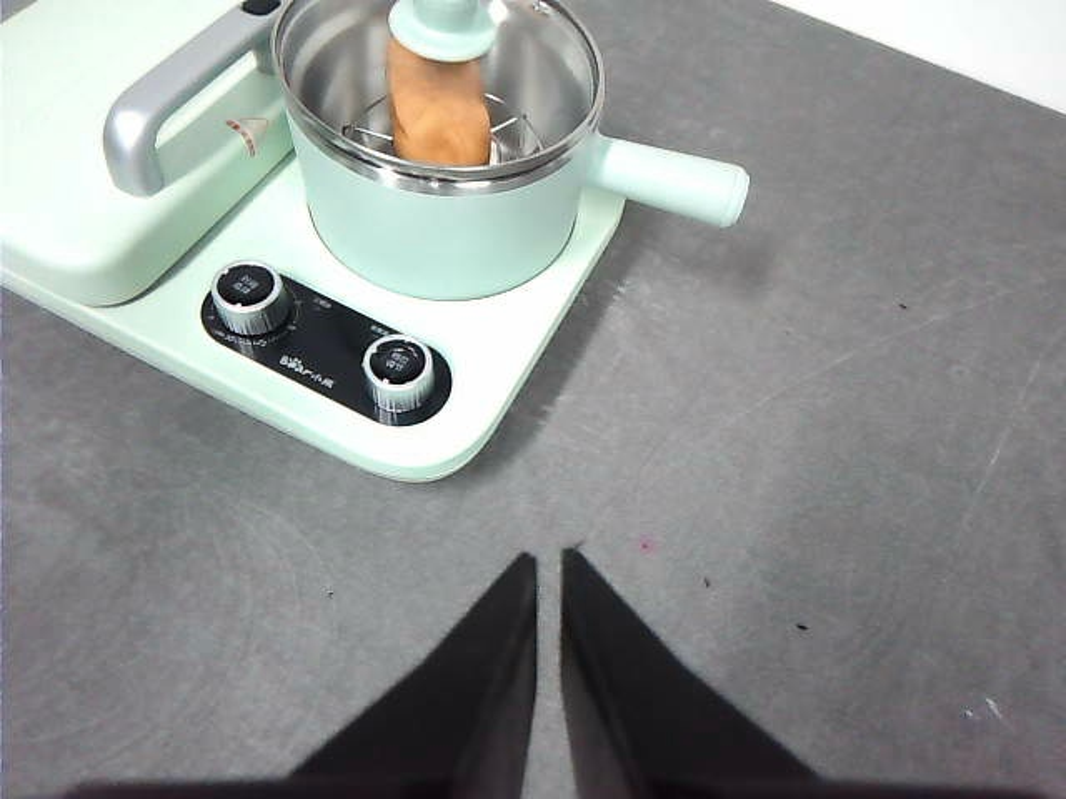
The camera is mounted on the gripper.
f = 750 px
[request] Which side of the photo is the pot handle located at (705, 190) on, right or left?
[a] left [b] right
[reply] [b] right
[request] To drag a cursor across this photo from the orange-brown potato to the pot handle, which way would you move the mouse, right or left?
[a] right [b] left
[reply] [a] right
